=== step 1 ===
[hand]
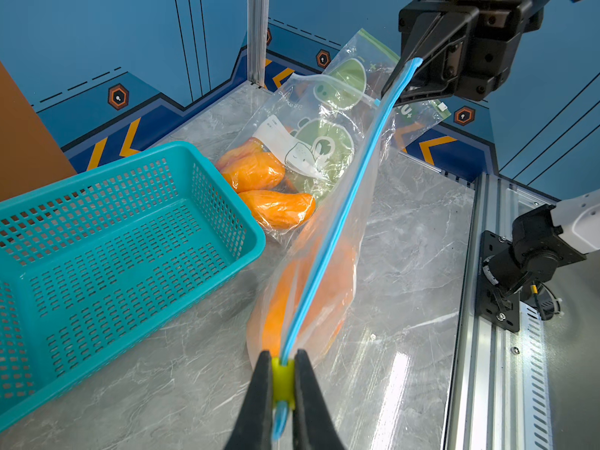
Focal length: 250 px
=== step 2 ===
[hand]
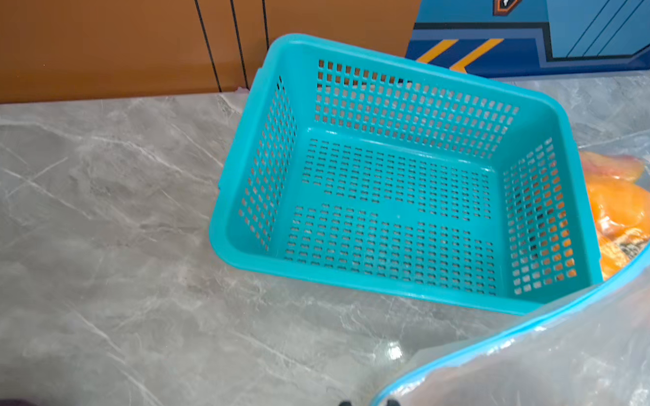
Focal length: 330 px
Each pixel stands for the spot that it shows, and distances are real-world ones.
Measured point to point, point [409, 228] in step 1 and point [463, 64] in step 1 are 0.357 m apart.
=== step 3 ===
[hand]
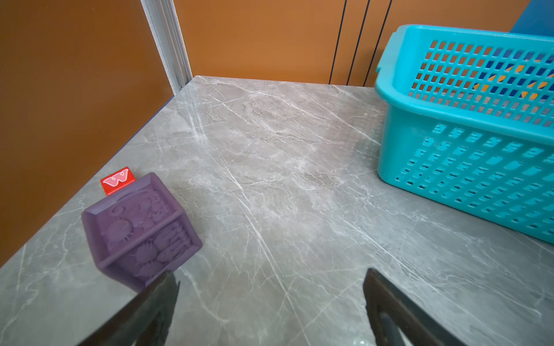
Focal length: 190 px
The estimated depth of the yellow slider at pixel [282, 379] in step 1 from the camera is 0.085 m.
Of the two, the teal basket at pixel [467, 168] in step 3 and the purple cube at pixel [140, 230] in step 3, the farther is the teal basket.
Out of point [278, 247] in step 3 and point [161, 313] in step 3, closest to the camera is point [161, 313] in step 3.
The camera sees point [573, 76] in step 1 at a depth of 0.528 m.
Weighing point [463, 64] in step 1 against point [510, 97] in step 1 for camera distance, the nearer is point [463, 64] in step 1.
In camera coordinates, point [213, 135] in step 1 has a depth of 0.614 m.
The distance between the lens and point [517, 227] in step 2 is 0.379 m.
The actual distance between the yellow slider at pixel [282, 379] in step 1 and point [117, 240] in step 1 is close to 0.459 m.
